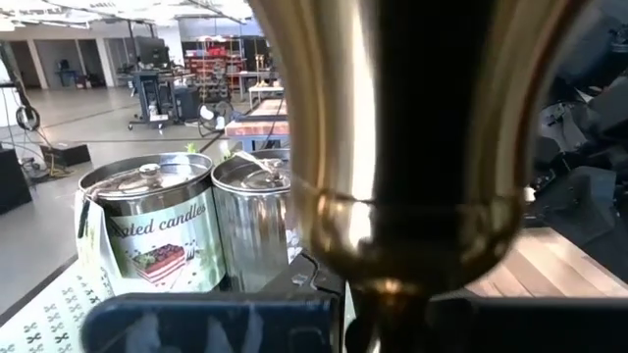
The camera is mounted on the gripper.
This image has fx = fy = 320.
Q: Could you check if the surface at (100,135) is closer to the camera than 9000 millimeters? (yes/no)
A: yes
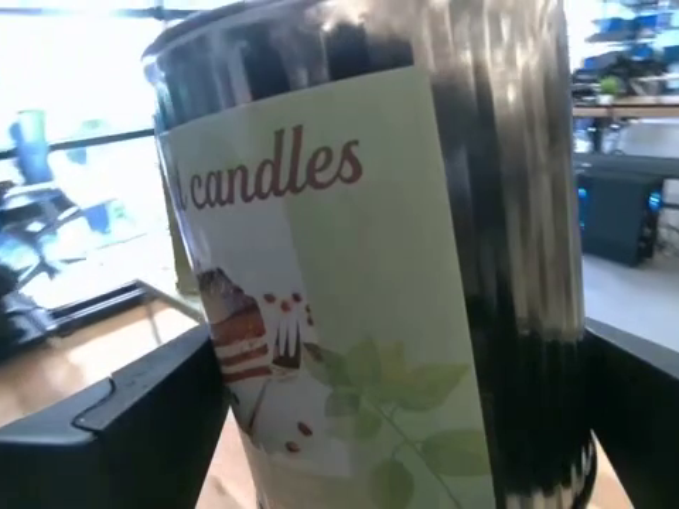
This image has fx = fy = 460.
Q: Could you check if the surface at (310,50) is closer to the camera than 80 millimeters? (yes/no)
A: yes
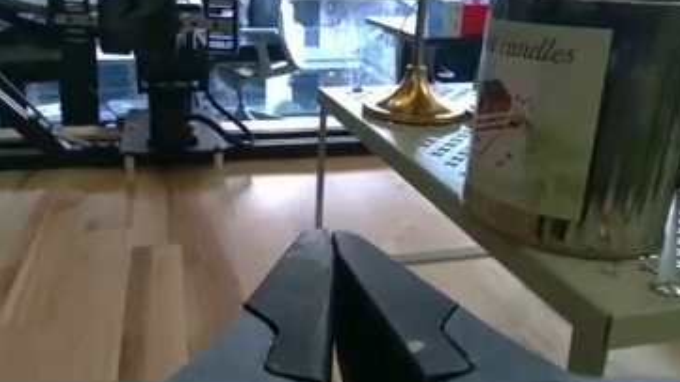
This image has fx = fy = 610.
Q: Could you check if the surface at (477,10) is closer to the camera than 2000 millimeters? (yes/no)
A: no
